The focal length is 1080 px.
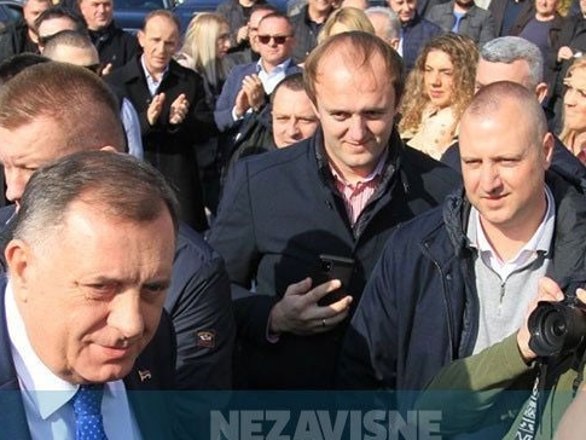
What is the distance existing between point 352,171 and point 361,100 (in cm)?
23

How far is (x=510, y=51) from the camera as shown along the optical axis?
481 centimetres

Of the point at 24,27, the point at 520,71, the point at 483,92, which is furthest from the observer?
the point at 24,27

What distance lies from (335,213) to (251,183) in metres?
0.31

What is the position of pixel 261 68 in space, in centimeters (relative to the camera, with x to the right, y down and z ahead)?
(-19, -93, 682)

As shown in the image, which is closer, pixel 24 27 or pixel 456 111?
pixel 456 111

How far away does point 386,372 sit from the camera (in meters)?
3.07

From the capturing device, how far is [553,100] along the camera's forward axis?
29.1 feet

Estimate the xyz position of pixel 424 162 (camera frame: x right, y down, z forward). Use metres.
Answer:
(0.47, -0.20, 3.84)

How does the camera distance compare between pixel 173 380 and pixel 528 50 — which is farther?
pixel 528 50

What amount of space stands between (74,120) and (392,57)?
1.16m

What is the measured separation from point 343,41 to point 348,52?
0.06 m

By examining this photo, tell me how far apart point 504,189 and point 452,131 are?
183 cm

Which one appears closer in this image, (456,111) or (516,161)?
(516,161)

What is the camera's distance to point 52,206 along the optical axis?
6.58 ft

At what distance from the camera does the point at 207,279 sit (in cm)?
285

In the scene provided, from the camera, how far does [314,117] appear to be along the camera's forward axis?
466cm

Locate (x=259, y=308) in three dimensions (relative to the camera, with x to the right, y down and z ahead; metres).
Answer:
(-0.11, 0.28, 3.40)

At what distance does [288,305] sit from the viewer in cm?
324

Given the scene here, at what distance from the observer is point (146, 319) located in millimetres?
2028

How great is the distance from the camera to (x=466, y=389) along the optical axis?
2.72 metres

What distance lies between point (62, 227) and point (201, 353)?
929 mm

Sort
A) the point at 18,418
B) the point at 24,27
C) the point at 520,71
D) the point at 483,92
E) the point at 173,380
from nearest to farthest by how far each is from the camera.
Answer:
the point at 18,418 < the point at 173,380 < the point at 483,92 < the point at 520,71 < the point at 24,27
